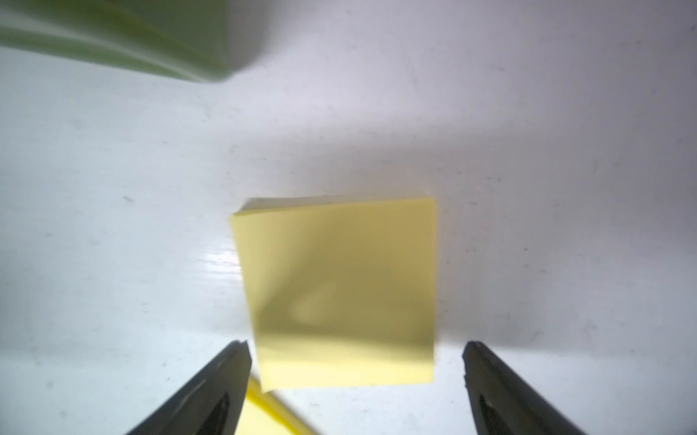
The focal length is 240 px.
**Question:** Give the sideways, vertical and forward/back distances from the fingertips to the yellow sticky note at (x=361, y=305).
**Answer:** 0.2 inches to the right; 0.5 inches up; 0.4 inches forward

